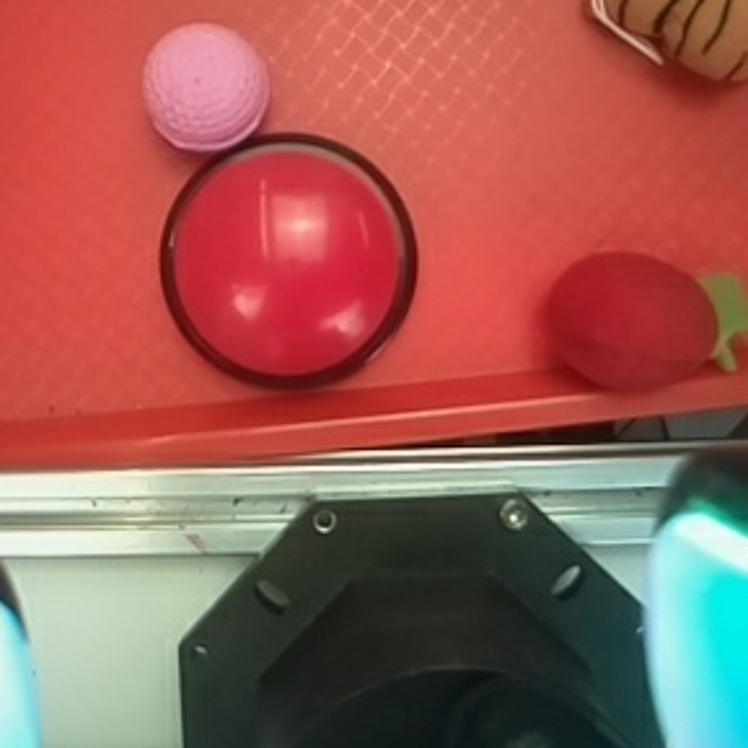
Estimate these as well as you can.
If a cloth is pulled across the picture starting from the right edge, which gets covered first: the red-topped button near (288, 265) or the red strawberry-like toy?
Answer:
the red strawberry-like toy
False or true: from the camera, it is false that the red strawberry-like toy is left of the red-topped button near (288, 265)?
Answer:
true
